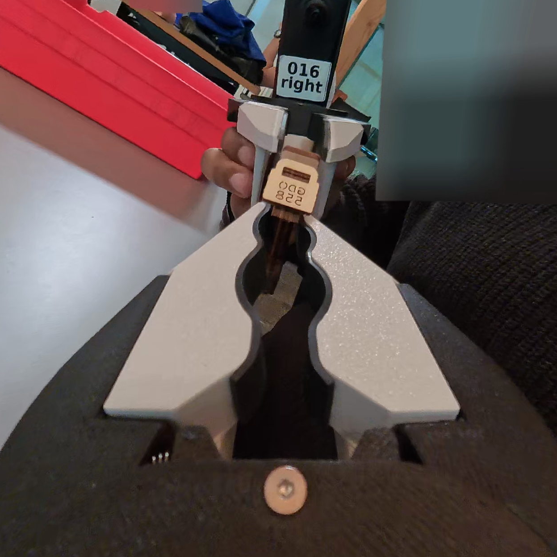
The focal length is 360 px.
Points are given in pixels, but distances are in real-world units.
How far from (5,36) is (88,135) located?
137 mm

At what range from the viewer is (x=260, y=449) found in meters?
0.21

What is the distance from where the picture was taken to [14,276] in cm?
20.5

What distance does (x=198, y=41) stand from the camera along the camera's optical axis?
149.7cm

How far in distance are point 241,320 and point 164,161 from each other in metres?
0.44

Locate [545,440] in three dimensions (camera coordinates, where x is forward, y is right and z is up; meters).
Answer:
(0.062, 0.045, -0.027)

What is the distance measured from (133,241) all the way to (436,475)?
0.28 m

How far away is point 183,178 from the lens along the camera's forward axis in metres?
0.46

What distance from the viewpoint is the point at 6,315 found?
0.608 ft

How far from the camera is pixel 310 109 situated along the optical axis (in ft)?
0.76

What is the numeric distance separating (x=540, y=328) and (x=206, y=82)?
1.941ft

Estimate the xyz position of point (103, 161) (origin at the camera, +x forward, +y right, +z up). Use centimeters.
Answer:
(37.1, -18.2, 12.4)

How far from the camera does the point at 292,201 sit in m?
0.12

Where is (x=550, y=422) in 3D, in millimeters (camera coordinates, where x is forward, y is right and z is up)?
(159, 118, -62)

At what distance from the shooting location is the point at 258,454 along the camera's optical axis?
21.0cm

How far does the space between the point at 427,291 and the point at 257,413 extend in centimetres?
14.3

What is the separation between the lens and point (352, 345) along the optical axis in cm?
7.8
